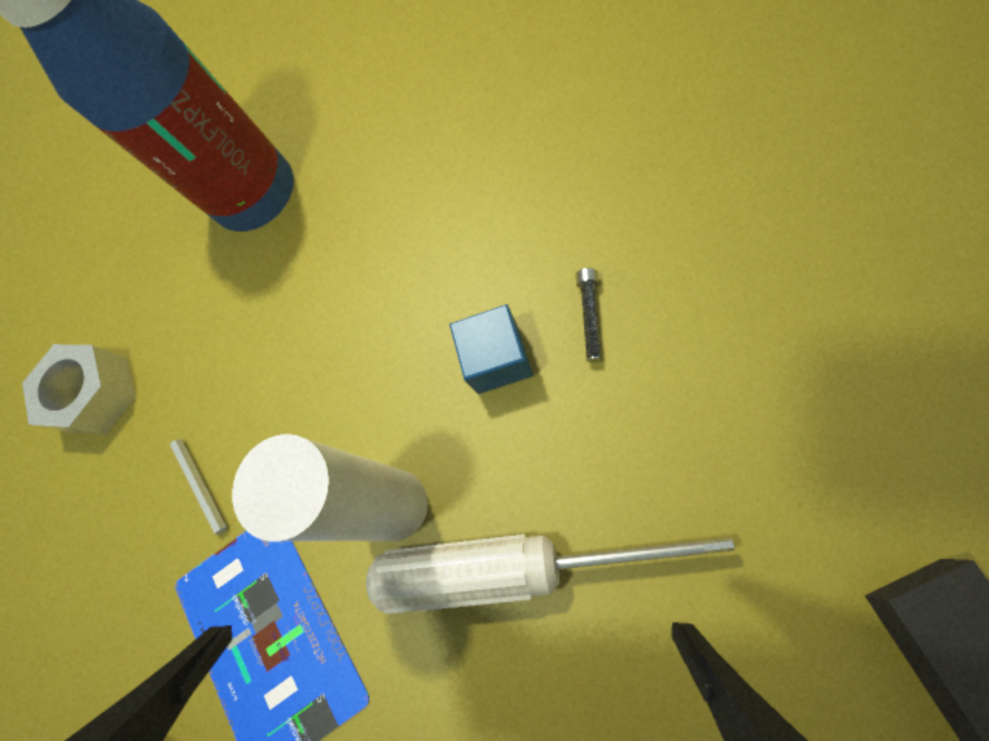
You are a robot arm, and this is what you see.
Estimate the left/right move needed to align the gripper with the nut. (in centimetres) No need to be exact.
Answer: Roughly 20 cm to the left for the nut.
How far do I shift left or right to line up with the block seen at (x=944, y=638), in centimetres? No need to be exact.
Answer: Should be 14 cm to the right.
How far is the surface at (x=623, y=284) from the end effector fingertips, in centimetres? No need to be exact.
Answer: 16 cm away.
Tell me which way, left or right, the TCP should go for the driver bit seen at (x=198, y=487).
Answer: Left, no doubt.
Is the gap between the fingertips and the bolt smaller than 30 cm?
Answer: Yep.
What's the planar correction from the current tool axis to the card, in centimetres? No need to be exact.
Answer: Shift 8 cm to the left and 6 cm down.
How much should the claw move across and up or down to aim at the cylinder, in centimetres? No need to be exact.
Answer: Just 3 cm to the left and 3 cm up.
